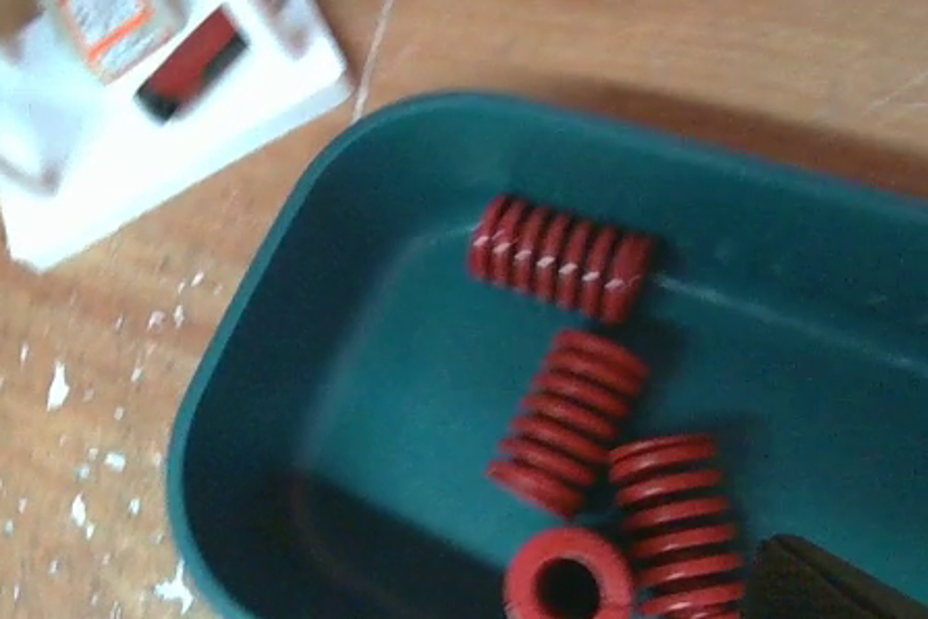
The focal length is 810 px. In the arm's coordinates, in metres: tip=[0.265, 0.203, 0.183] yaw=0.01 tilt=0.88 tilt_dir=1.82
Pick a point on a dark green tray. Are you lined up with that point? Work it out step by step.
Dark green tray: at (831, 325)
Spot straight below the gripper: (501, 600)
Offset right in the picture ≈ 0.098 m
Offset up in the picture ≈ 0.076 m
Picture right, in the arm's axes = (cos(yaw), sin(yaw)) = (cos(0.01), sin(0.01)) = (1.000, 0.010)
Picture up, in the arm's axes = (-sin(yaw), cos(yaw)) = (-0.010, 1.000)
Move = offset right · picture right + offset up · picture up = 0.098 · (1.000, 0.010) + 0.076 · (-0.010, 1.000) = (0.097, 0.077) m
Goal = tip + move = (0.265, 0.203) + (0.097, 0.077) = (0.362, 0.280) m
Length of the move = √(0.097² + 0.077²) = 0.124 m
Lined up (within 0.02 m)? 0.124 ≥ 0.02, so no
